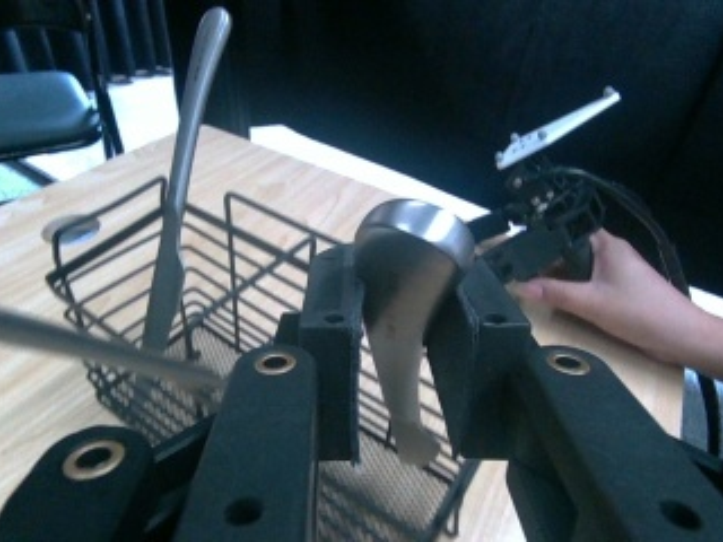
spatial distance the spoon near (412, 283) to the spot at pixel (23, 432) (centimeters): 31
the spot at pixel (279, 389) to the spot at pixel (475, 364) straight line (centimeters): 3
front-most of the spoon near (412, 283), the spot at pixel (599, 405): spot at pixel (599, 405)
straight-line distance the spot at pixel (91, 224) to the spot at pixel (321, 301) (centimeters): 45
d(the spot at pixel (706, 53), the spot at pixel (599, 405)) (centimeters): 115
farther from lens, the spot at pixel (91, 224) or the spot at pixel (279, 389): spot at pixel (91, 224)
